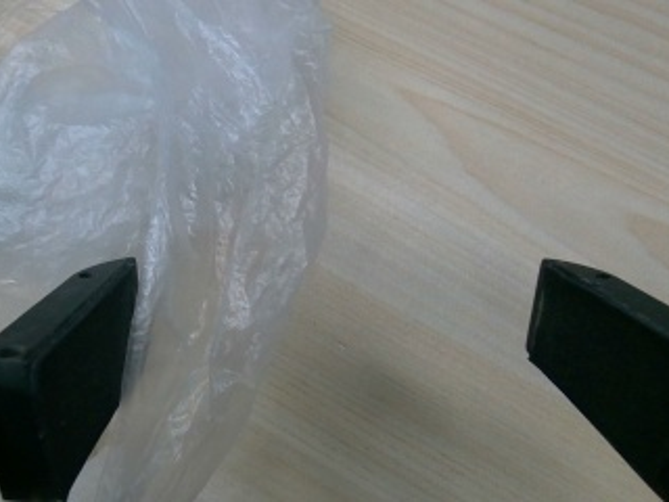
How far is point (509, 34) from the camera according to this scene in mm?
173

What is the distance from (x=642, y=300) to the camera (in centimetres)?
8.1

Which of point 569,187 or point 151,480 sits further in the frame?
point 569,187

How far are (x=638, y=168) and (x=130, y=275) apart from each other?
167 mm

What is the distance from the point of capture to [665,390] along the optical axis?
0.070 meters

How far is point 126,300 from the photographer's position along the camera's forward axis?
0.087 metres

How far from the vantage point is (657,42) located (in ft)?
0.582

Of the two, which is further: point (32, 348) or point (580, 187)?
point (580, 187)

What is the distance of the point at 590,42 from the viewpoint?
17.5cm

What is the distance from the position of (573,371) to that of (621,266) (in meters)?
0.084

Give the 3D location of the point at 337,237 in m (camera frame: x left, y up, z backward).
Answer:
(-0.001, 0.004, -0.149)

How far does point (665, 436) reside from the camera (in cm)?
7.1

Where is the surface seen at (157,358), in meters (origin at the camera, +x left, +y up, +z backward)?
(0.043, -0.026, -0.106)

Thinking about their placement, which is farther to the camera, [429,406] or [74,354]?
[429,406]

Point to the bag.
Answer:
(113,157)

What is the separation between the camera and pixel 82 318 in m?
0.068

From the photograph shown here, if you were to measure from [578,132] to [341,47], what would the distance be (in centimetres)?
8.9
